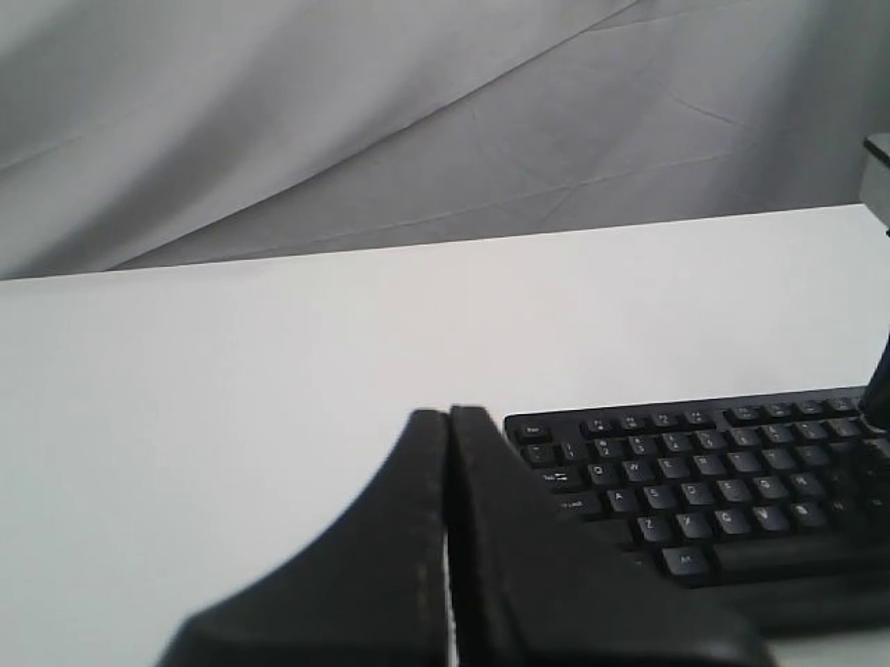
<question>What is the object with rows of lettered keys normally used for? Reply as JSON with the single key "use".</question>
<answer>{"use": "typing text and commands into a computer"}</answer>
<question>Give the two-axis move, ignoring depth, that centers the gripper on the keyboard at 696,487. [cm] Use signs: + is right and down.</question>
<answer>(13, 14)</answer>
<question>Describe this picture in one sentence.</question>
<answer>A black keyboard lies on a white tabletop in front of a draped grey cloth, with blurry dark gripper fingers at the bottom and part of another dark and grey object at the right edge.</answer>
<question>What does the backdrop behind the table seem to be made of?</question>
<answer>It seems to be made of grey fabric.</answer>
<question>Does the TCP fall short of the keyboard at 696,487 after 9 cm along its heading?</question>
<answer>Yes.</answer>
